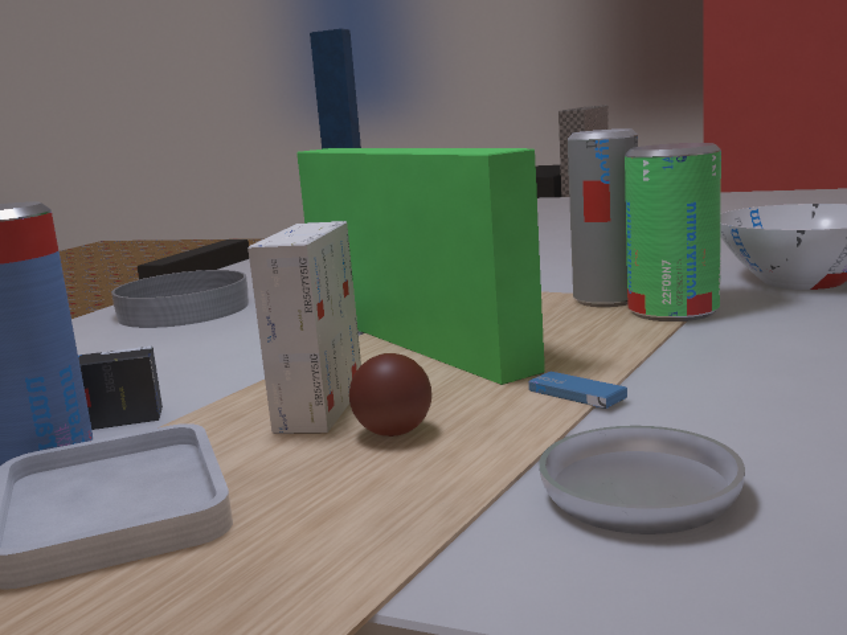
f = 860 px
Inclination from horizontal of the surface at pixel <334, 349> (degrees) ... 90
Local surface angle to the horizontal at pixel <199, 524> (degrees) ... 90
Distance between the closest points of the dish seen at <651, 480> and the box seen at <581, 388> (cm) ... 5
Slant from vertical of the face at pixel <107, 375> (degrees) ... 0
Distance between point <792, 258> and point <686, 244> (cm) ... 12
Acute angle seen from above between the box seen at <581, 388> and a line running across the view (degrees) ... 46
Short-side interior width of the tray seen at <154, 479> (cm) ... 9
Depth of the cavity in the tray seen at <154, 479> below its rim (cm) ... 1
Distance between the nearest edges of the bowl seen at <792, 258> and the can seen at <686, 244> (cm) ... 4
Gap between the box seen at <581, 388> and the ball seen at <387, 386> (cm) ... 7
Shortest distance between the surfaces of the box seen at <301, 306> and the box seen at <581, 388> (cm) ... 10
